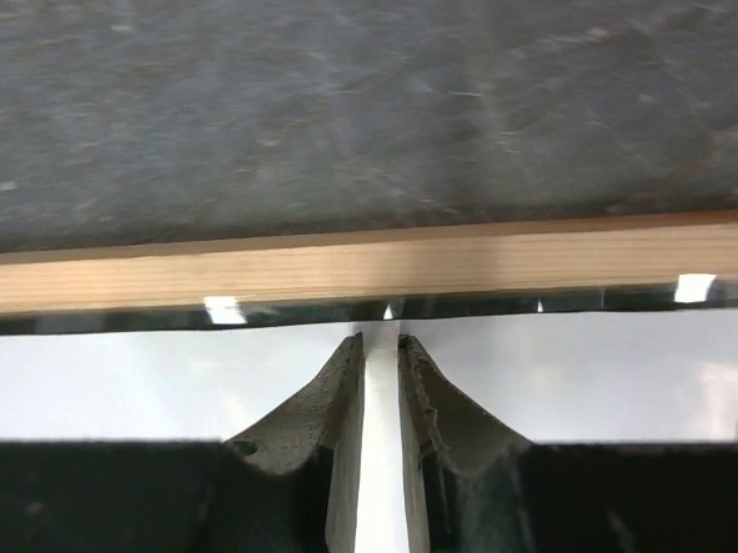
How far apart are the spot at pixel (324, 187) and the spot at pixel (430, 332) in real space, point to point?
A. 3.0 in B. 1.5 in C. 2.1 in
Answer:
C.
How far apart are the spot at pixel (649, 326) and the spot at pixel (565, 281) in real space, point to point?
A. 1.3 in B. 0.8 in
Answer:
A.
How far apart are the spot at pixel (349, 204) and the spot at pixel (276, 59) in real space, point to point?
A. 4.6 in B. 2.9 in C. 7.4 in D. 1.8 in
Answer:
D.
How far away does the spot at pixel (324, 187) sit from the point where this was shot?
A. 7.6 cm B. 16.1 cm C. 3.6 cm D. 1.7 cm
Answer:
B.
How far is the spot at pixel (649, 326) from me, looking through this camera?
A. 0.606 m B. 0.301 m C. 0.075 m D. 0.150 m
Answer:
D.
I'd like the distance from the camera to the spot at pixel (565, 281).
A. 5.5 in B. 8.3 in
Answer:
A.
